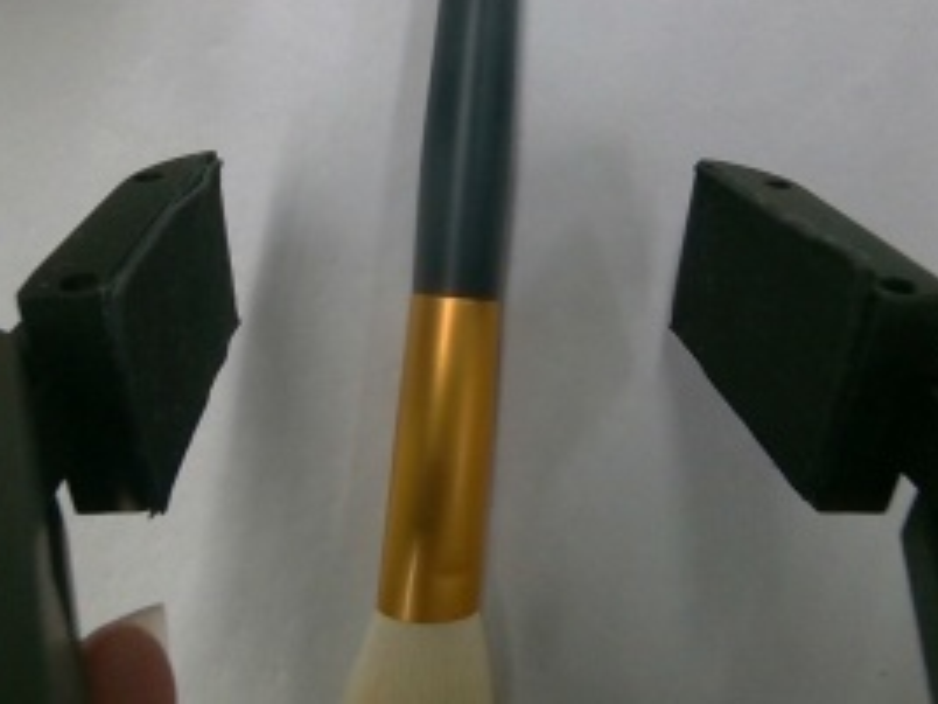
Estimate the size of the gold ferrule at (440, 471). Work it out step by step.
True size ≈ 4.6 cm
Edge pixels: (427, 620), (457, 299)
Size in pixels = √((457 − 427)² + (620 − 299)²) = 322 px
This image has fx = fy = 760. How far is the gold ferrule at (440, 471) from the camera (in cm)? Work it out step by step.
Depth = focal length × true size ÷ size in pixels = 760 × 4.6 ÷ 322 = 10.9 cm
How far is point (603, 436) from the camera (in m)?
0.116
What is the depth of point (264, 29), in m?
0.118
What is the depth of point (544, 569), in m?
0.117
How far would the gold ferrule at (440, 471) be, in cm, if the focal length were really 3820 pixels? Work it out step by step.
Depth = focal length × true size ÷ size in pixels = 3820 × 4.6 ÷ 322 = 54.6 cm
